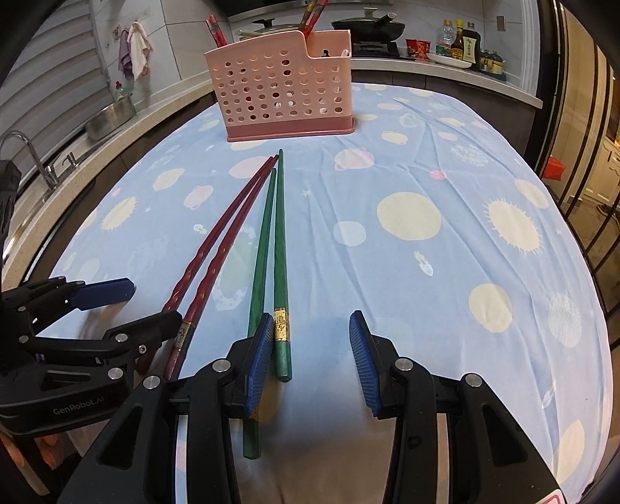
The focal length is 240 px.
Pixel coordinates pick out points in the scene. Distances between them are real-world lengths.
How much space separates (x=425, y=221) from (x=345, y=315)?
0.098 m

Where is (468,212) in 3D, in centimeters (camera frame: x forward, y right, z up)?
(17.0, 13.3, 4.1)

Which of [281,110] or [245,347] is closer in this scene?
[245,347]

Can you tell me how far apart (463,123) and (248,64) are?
0.347 m

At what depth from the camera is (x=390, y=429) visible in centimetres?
8.8

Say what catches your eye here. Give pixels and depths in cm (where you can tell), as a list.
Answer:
- counter (445, 69)
- dark pan (368, 25)
- tap (37, 158)
- blue cloth (426, 271): 14.1 cm
- metal pot (110, 116)

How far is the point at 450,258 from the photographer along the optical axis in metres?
0.144

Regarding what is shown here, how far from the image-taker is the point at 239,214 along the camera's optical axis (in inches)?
7.60

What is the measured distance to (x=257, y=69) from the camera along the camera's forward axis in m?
0.220

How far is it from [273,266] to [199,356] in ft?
0.244

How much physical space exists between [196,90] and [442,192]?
2.898ft

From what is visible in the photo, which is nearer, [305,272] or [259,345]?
[259,345]

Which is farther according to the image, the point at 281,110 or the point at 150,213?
the point at 281,110

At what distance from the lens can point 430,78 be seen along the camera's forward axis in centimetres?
57.5

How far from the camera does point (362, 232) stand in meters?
0.167

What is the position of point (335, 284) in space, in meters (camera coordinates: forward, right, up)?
(0.143, 0.014, -0.014)

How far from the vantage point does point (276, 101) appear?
255 millimetres

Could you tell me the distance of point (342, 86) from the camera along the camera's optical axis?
0.233m
